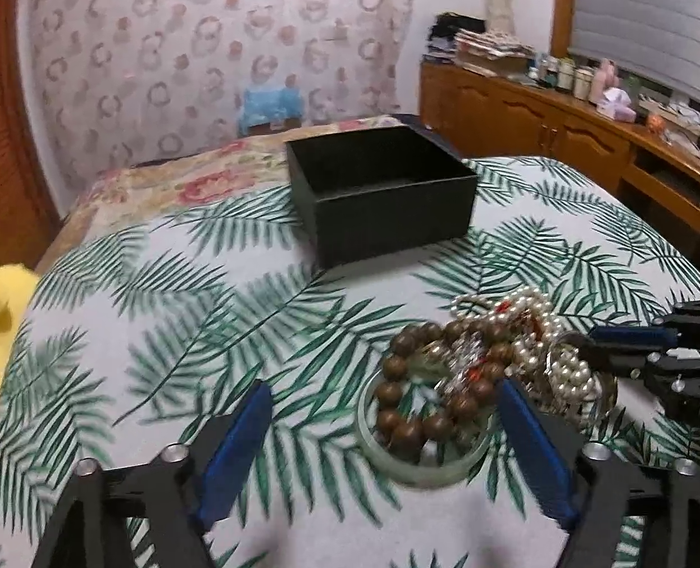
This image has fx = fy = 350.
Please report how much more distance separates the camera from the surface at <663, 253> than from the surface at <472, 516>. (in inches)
~5.2 inches

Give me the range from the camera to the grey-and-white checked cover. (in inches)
No grey-and-white checked cover in view, so I can't say.

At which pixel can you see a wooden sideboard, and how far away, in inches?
<555, 129>, 45.7 inches

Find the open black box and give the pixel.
<387, 191>

